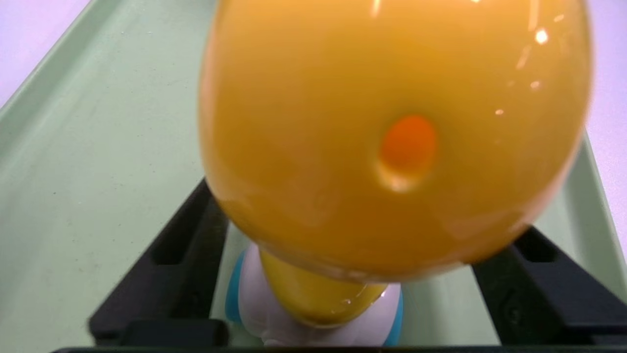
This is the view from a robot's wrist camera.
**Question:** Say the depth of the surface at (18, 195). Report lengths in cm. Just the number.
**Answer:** 13.3

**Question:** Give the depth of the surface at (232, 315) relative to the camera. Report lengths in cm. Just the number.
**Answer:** 10.9

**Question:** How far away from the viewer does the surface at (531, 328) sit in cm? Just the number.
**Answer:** 6.9

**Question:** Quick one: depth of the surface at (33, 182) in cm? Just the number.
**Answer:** 13.6

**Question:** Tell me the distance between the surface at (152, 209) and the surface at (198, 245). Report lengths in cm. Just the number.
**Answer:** 6.8

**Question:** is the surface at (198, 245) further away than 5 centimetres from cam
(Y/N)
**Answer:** Y

